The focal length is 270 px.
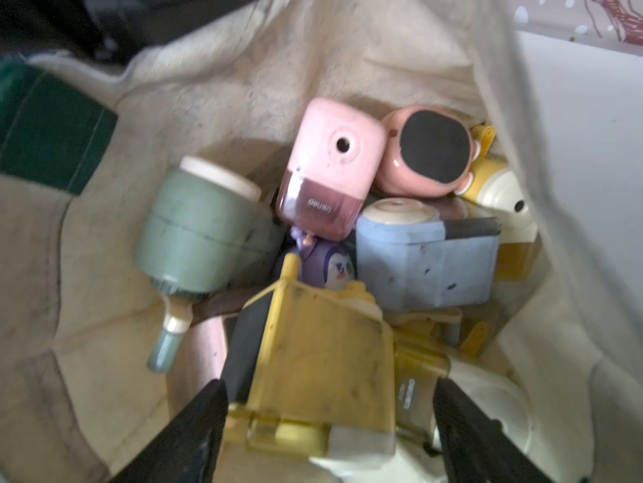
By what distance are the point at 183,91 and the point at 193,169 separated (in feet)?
0.13

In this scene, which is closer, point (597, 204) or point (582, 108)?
point (597, 204)

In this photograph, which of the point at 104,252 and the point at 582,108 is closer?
the point at 104,252

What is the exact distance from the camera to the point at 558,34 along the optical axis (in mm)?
333

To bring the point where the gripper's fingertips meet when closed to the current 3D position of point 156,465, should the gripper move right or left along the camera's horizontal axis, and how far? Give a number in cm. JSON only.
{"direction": "left", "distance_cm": 4.1}

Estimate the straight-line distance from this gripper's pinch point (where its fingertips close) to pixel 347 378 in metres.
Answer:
0.03

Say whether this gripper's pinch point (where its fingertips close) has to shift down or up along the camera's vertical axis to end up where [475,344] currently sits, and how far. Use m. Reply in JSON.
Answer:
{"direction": "down", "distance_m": 0.025}

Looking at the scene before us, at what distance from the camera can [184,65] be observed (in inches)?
4.24

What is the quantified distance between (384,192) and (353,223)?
0.05 m

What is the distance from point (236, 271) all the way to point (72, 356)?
0.08m

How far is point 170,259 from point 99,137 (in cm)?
6.0

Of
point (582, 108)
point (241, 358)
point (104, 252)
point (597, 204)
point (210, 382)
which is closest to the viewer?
point (210, 382)

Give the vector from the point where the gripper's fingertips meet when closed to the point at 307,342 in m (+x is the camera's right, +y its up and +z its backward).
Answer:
(-0.010, 0.009, -0.021)

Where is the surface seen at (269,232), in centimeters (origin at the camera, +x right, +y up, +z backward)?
(-3.6, 0.6, -19.4)

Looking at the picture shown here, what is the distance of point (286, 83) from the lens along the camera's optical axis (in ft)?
0.57

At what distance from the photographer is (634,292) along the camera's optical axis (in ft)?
0.70

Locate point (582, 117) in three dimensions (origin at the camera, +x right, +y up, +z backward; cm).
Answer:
(27.8, 12.3, -27.5)

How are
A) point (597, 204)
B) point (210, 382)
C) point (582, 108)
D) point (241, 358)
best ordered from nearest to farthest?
point (210, 382), point (241, 358), point (597, 204), point (582, 108)

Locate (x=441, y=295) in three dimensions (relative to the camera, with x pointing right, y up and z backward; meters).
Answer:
(0.080, -0.033, -0.177)

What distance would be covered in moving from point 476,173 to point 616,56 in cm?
26.1

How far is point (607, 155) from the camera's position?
0.837 feet

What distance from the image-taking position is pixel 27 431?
0.10 meters

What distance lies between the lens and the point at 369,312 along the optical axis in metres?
0.15

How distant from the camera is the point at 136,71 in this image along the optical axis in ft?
0.33

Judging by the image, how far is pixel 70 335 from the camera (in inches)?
4.99

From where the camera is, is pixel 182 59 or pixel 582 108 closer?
pixel 182 59

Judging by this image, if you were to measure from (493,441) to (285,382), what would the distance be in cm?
6.9
